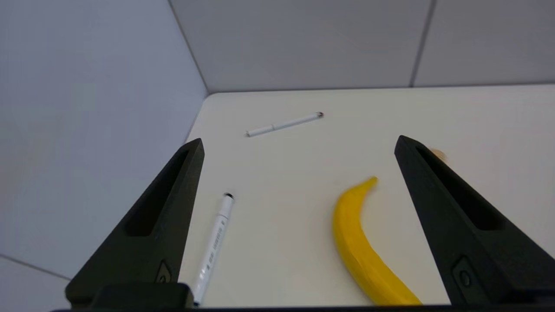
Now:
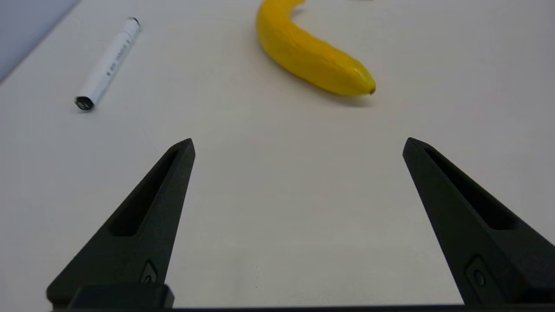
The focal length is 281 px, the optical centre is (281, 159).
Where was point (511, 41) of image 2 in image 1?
out of view
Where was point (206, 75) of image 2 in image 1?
[288, 279]
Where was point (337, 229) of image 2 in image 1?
out of view
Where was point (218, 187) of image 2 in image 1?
out of view
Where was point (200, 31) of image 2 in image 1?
[281, 212]
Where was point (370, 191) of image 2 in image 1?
out of view
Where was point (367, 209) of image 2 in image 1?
out of view
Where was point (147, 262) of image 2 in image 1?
on the gripper
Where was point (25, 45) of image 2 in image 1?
hidden
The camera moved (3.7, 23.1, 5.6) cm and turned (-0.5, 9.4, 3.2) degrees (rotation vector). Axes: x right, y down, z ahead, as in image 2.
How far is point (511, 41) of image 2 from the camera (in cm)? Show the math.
In image 1: out of view, so can't triangulate
Estimated depth ≈ 30.0 cm
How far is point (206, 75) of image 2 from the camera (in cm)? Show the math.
In image 1: (288, 279)
Lens distortion: small
Corrected for the turn = (288, 279) rotated by (0.5, -9.4, -3.2) degrees = (248, 278)
Shift in y = 278 - 75 = 203 px
Pixels from centre = 278 - 159 = 119 px
Depth = (focal length · move down - pixels from centre · move ahead) / shift = (281 · 23.1 - 119 · 5.6) / 203 = (6491.1 - 666.4) / 203 = 5824.7 / 203 = 28.7 cm
